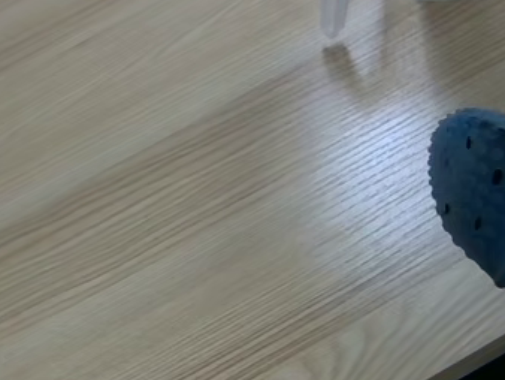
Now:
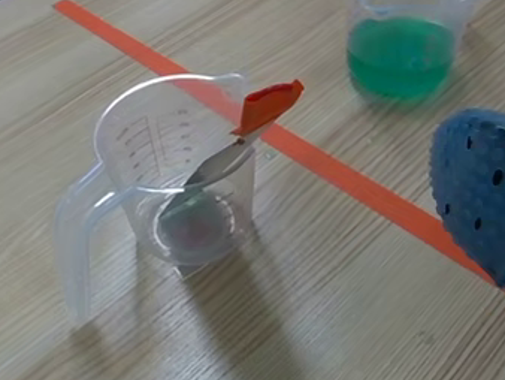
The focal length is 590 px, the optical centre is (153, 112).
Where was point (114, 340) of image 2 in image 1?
[361, 54]
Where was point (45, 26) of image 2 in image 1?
out of view
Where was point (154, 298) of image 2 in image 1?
[400, 26]
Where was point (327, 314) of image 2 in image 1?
out of view
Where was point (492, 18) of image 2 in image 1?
out of view
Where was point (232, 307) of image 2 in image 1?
[476, 34]
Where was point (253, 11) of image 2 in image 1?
out of view
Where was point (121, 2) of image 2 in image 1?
out of view
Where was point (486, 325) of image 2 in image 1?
out of view
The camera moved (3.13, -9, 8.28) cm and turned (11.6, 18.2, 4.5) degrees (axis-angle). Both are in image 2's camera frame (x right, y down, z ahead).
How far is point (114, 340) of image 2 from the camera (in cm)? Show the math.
Same point in image 1: (361, 54)
Lens distortion: small
Corrected for the turn = (361, 54) rotated by (-11.6, -18.2, -4.5) degrees = (165, 167)
Parallax in y = 167 - 340 = -173 px
Pixels from centre = 167 - 112 = 55 px
Depth = (focal length * move down - pixels from centre * move ahead) / parallax = (590 * (-9) - 55 * 8.28) / (-173) = (-5310 - 455.4) / (-173) = -5765.4 / (-173) = 33.3 cm
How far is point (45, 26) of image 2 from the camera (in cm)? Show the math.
Same point in image 1: out of view, so can't triangulate
Estimated depth ≈ 59.1 cm
